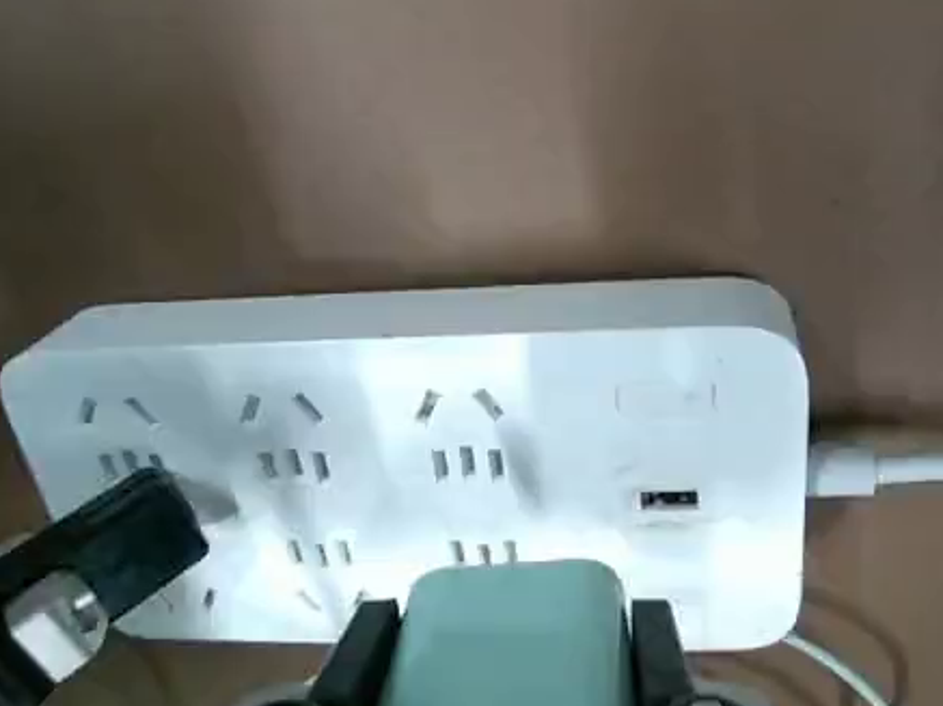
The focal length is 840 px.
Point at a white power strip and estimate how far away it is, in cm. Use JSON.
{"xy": [359, 443], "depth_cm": 18.5}
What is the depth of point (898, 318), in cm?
19.1
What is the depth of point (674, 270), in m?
0.191
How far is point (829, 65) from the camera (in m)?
0.169
